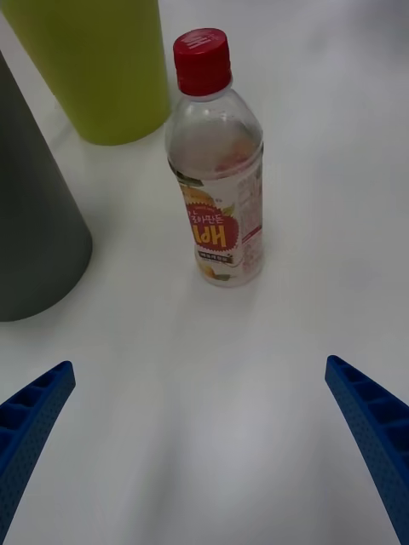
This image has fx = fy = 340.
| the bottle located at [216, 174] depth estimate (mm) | 217 |
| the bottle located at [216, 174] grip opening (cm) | 6.3 |
